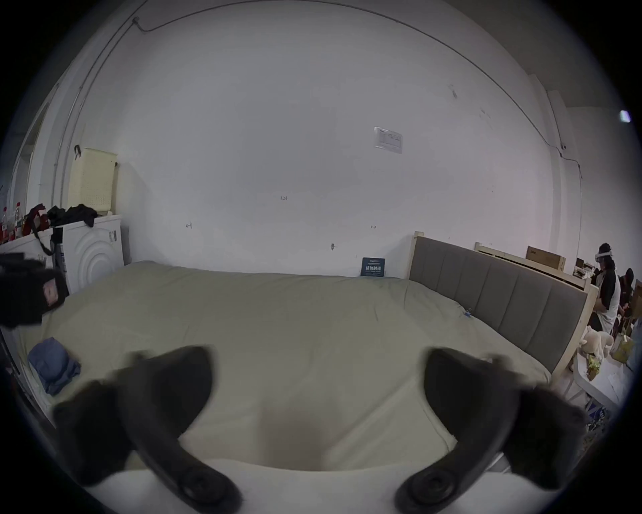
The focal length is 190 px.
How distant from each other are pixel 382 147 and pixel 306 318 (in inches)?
46.65

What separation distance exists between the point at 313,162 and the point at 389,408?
1.227m

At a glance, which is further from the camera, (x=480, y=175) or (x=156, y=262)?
(x=480, y=175)

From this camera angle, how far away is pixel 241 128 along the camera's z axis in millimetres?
968

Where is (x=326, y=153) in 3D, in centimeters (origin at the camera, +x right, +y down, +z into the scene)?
(3.6, -66.2, 109.3)

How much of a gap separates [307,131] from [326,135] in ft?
0.418

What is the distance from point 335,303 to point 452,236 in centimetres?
127.2

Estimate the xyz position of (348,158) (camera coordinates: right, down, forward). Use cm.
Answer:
(17.8, -64.1, 112.0)

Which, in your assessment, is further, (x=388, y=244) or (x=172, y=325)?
(x=388, y=244)

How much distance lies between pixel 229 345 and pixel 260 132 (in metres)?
1.174

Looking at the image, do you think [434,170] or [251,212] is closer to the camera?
[251,212]

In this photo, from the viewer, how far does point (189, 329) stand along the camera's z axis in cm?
48.4

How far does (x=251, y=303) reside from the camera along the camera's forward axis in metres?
0.729

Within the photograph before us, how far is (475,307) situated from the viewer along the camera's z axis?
0.662m

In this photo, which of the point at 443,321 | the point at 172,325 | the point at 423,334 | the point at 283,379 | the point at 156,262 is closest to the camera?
the point at 283,379

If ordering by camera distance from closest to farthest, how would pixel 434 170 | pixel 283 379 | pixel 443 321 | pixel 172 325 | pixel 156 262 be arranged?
pixel 283 379, pixel 172 325, pixel 443 321, pixel 156 262, pixel 434 170

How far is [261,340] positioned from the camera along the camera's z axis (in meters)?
0.517

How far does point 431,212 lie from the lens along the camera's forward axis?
1.297 m

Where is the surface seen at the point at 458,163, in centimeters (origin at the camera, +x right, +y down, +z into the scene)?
(119.4, -81.8, 123.6)

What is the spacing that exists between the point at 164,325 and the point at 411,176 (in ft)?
5.307

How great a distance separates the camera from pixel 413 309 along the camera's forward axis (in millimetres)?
779

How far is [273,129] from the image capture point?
1.004 m

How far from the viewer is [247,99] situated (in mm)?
918
